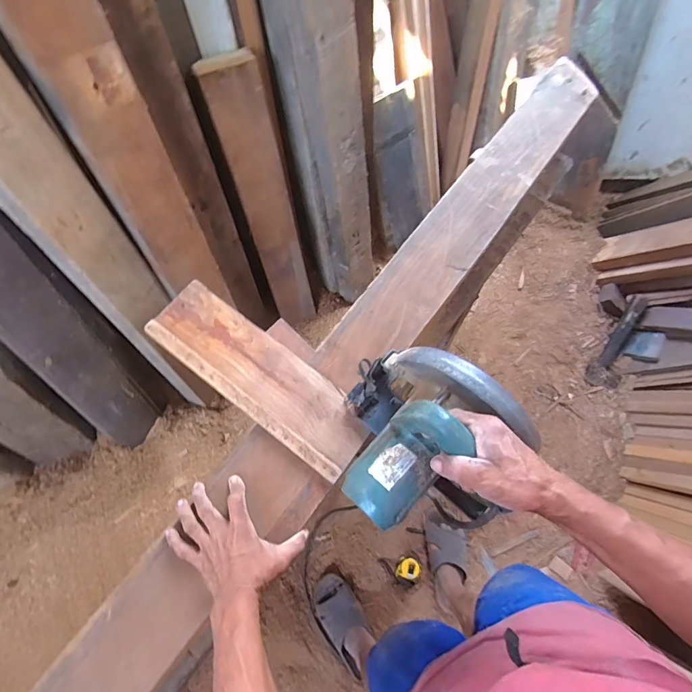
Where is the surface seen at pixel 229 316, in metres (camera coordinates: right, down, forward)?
(-0.194, -0.049, 0.679)

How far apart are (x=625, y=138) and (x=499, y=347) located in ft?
2.535

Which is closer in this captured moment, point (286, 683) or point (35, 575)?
point (35, 575)

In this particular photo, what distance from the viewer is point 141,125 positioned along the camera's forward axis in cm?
64.6

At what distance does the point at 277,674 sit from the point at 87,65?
1406 mm

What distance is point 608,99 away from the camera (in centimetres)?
113.2

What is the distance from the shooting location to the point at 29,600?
0.908 m

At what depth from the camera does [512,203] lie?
72.9 centimetres

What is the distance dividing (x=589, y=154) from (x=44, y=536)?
1.823m

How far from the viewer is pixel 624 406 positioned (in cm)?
132.7

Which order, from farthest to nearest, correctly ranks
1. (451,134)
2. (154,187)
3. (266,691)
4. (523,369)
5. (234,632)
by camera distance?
(523,369)
(451,134)
(154,187)
(234,632)
(266,691)

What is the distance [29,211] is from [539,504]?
799 mm

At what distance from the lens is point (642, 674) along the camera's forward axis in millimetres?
373

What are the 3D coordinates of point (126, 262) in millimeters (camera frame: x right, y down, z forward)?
(-443, -168, 821)

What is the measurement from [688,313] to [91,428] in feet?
5.600

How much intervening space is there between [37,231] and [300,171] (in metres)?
0.559

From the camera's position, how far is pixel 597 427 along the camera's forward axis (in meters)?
1.331

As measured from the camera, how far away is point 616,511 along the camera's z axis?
14.86 inches

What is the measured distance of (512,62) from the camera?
1067mm

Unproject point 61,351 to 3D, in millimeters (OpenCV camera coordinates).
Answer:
(-575, 10, 824)

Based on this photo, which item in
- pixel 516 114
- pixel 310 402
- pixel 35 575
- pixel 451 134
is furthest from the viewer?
pixel 451 134

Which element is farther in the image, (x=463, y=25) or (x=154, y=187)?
(x=463, y=25)
